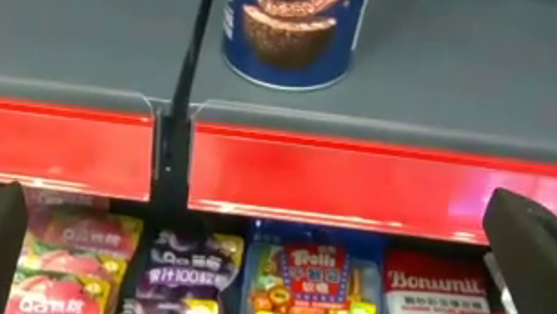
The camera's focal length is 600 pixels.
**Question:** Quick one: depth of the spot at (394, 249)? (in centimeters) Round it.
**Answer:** approximately 72 cm

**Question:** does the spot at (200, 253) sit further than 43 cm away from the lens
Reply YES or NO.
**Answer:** YES

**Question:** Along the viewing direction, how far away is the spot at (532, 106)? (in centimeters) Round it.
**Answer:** approximately 30 cm

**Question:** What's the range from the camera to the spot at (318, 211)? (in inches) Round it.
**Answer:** approximately 10 in

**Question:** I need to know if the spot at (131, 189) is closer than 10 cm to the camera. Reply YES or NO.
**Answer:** NO

